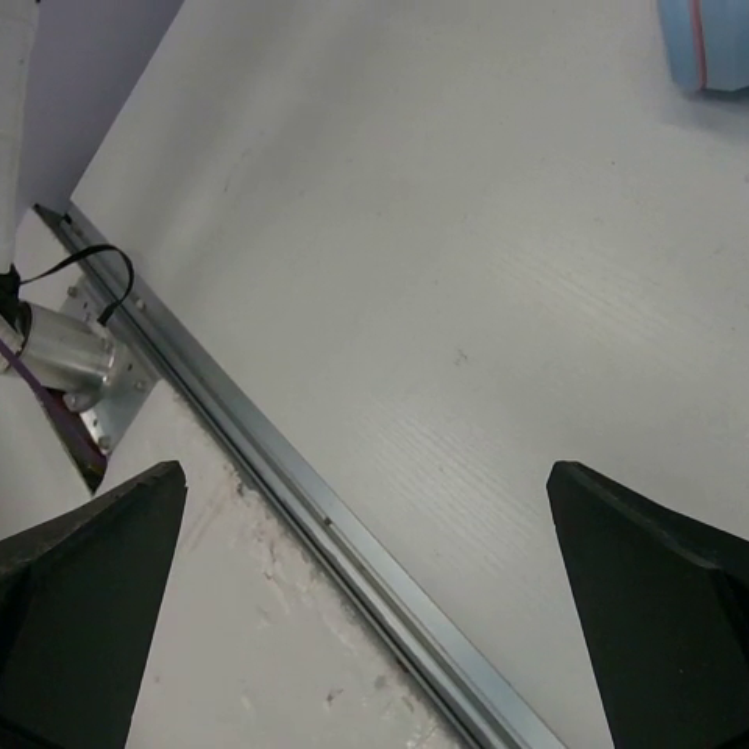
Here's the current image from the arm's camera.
Depth-wise, along the approach, the headphones at (727, 46) lies in front of the fingers by 19.7 cm.
Compared with the fingertips, the headphones at (727, 46) sits off to the side by 15.6 cm to the right.
